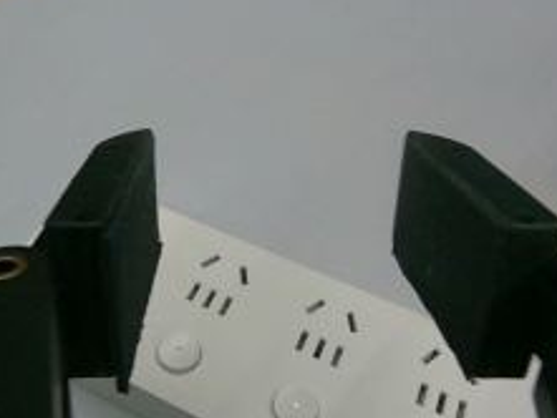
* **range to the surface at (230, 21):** 14 inches
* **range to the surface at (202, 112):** 12 inches
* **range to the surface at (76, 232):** 3 inches
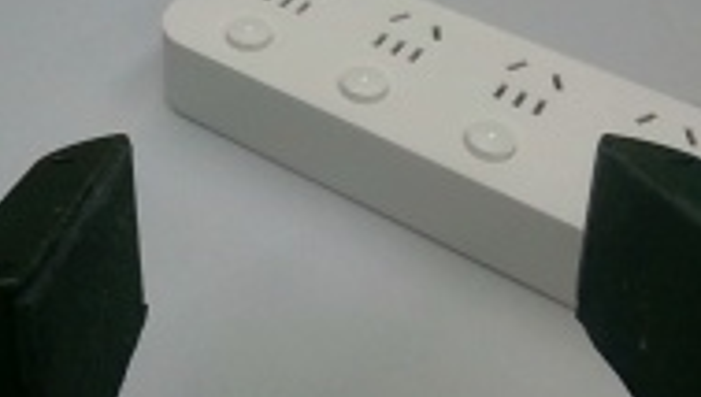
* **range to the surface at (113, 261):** 4 inches
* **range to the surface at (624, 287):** 4 inches
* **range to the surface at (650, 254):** 4 inches
